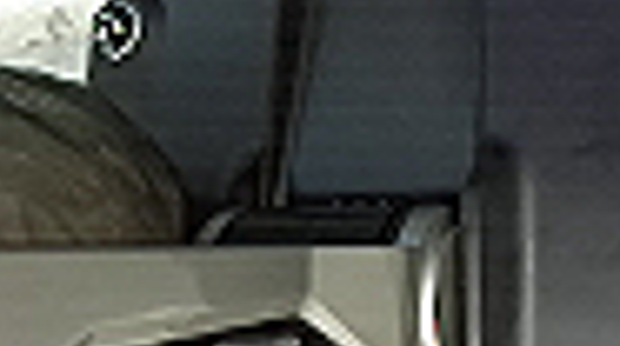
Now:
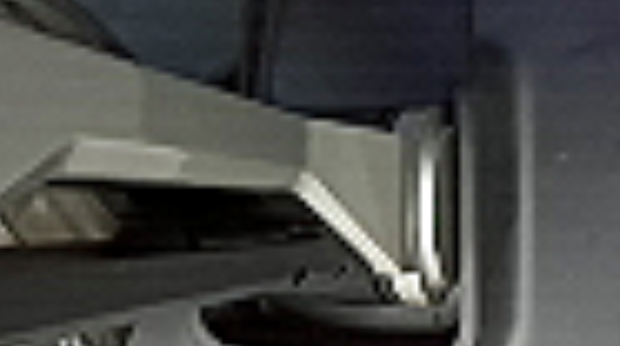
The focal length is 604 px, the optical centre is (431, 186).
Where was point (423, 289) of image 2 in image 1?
out of view
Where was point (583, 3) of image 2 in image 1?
[587, 105]
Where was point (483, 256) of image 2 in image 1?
out of view
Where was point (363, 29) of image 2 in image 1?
[380, 122]
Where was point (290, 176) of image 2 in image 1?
[294, 304]
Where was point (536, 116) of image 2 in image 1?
[542, 213]
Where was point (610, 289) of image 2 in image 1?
out of view
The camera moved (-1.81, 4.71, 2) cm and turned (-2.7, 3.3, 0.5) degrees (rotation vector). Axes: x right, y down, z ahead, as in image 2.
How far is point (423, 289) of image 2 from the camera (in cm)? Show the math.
In image 1: out of view, so can't triangulate
Depth: about 34.5 cm
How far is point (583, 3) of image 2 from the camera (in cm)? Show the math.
In image 1: (587, 105)
Lens distortion: small
With the camera's turn undone = (587, 105) rotated by (2.7, -3.3, -0.5) degrees = (551, 76)
Disparity in y = 76 - 3 = 73 px
Pixels from centre = 76 - 186 = -110 px
Depth = (focal length * move down - pixels from centre * move ahead) / disparity = (604 * 4.71 - (-110) * 2) / 73 = (2844.84 - (-220)) / 73 = 3064.84 / 73 = 42.0 cm
